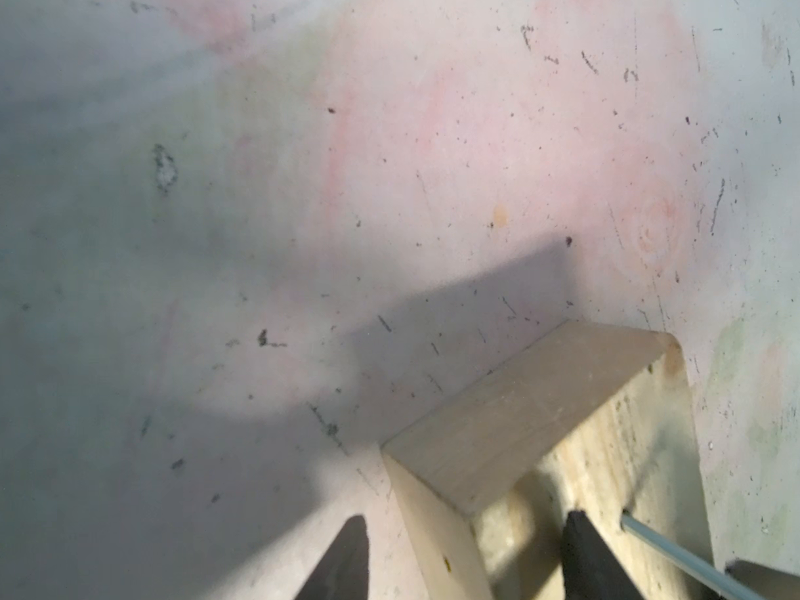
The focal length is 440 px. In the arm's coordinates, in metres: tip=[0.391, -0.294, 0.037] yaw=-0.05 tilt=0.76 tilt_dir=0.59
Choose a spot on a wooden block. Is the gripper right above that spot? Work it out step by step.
Wooden block: at (528, 416)
Going straight down, the gripper lands at: (463, 522)
Offset right in the picture ≈ 0.018 m
Offset up in the picture ≈ 0.018 m
Picture right, in the arm's axes = (cos(yaw), sin(yaw)) = (cos(-0.05), sin(-0.05)) = (0.999, -0.050)
Picture up, in the arm's axes = (-sin(yaw), cos(yaw)) = (0.050, 0.999)
Move = offset right × picture right + offset up × picture up = 0.018 × (0.999, -0.050) + 0.018 × (0.050, 0.999) = (0.019, 0.017) m
Goal = tip + move = (0.391, -0.294) + (0.019, 0.017) = (0.410, -0.277) m
Distance to move = √(0.019² + 0.017²) = 0.025 m
Lined up (within 0.02 m)? 0.025 ≥ 0.02, so no
